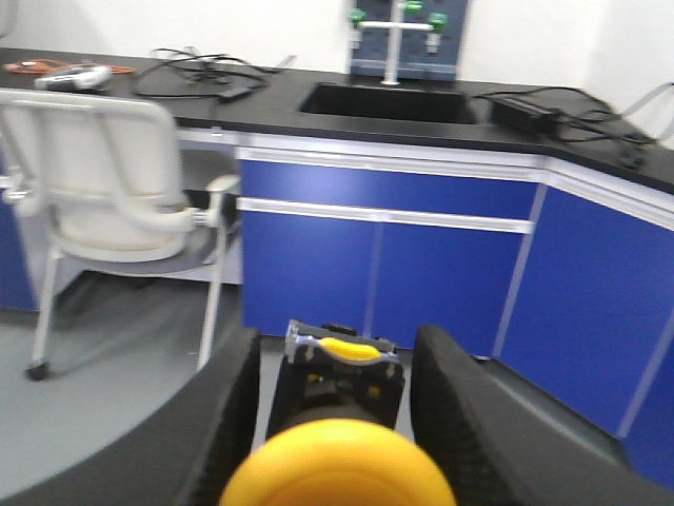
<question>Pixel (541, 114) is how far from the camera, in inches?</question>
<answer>approx. 52.6 inches</answer>
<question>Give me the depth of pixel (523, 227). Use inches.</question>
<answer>approx. 55.3 inches</answer>
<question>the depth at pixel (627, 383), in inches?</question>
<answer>approx. 51.4 inches</answer>
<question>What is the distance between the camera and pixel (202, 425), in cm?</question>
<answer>approx. 7.7 centimeters</answer>
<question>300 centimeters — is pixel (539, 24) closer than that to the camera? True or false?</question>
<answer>true</answer>
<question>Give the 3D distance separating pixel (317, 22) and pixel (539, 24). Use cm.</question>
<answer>approx. 78.0 centimeters</answer>
